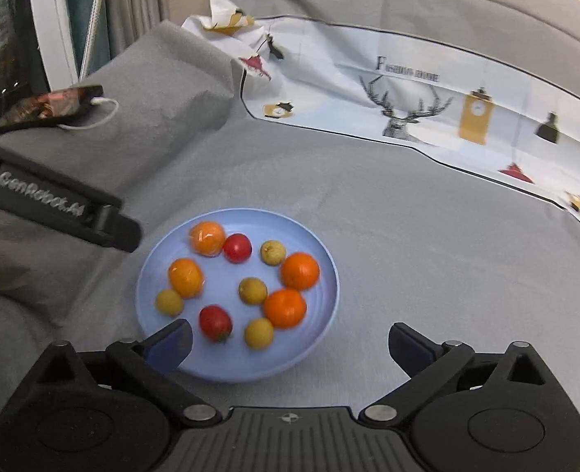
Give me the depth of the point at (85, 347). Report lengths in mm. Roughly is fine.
241 mm

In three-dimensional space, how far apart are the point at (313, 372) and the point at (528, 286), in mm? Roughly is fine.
295 mm

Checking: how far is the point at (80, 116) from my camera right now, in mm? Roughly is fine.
260 mm

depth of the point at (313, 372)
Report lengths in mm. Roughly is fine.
245 mm

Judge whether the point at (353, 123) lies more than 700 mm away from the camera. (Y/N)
N

